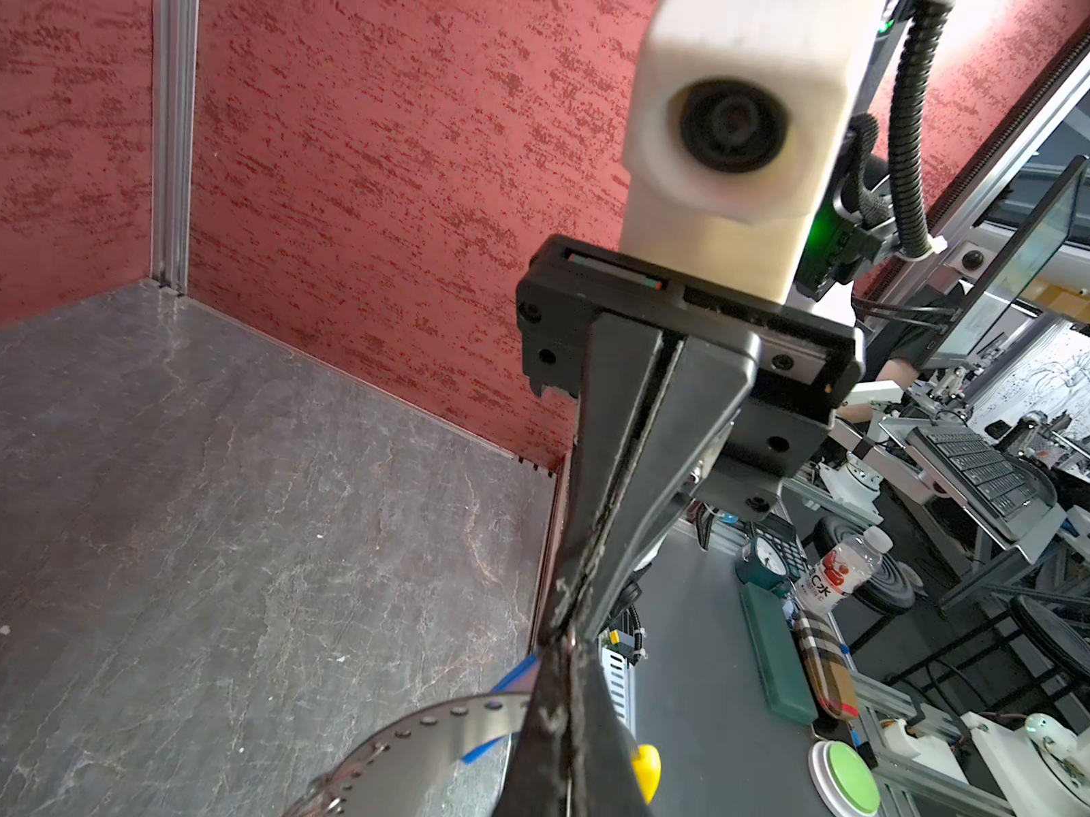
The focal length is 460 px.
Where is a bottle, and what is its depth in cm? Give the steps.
Pixel: (853, 559)
Edge pixels: (801, 608), (883, 532)
Span in pixels = √((883 − 801)² + (608 − 532)²) = 112 px
Physical span ≈ 18.4 cm
Distance from the camera = focal length × physical span / span in pixels = 460 × 18.4 / 112 = 75.6 cm
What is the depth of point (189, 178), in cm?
70.1
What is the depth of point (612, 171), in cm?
64.7
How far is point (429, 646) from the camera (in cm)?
50.3
